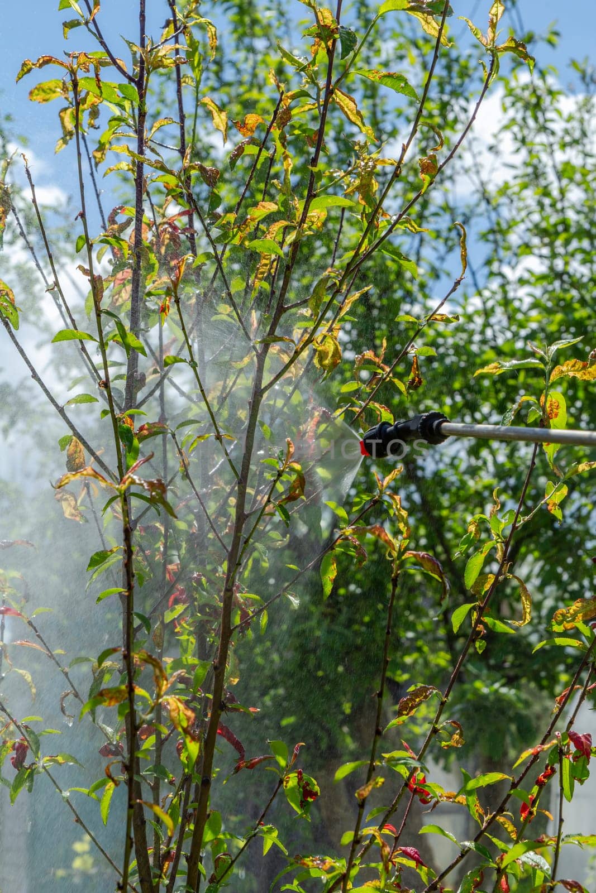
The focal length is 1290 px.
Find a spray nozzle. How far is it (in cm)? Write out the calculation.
Pixel: (402, 434)
Opposite edges: (360, 447), (448, 421)
Apparent size = √((448 - 360)² + (447 - 421)²) = 92 px
Actual size ≈ 8.3 cm
Distance from the camera = focal length · actual size / apparent size = 1290 · 8.3 / 92 = 116.4 cm
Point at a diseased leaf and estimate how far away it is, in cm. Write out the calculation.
Pixel: (389, 80)
Opposite edges: (354, 69), (417, 95)
Apparent size = √((417 - 354)² + (95 - 69)²) = 68 px
Actual size ≈ 6.0 cm
Distance from the camera = focal length · actual size / apparent size = 1290 · 6.0 / 68 = 113.8 cm
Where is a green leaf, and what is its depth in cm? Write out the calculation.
Pixel: (509, 367)
Opposite edges: (473, 373), (542, 363)
Apparent size = √((542 - 473)² + (373 - 363)²) = 70 px
Actual size ≈ 6.5 cm
Distance from the camera = focal length · actual size / apparent size = 1290 · 6.5 / 70 = 119.8 cm
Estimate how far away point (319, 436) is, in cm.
132.4
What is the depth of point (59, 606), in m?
1.452
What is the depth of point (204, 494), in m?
1.379
